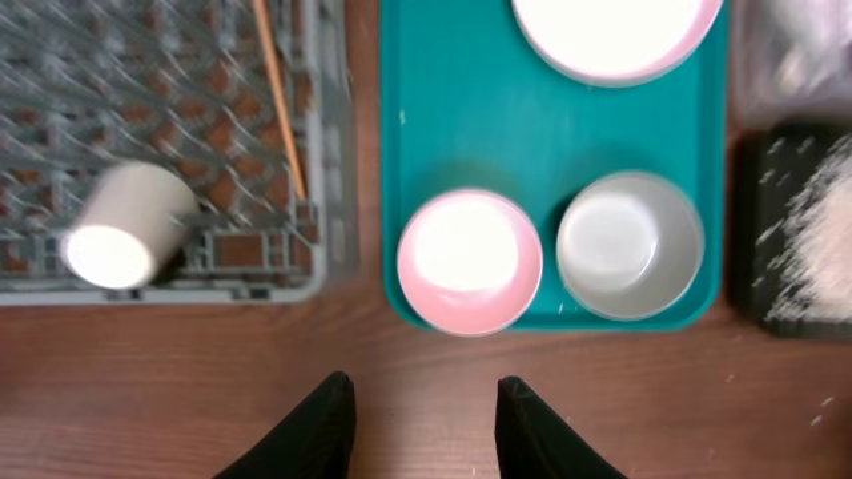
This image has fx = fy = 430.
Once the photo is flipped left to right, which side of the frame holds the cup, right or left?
right

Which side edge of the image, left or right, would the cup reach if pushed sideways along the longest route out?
right

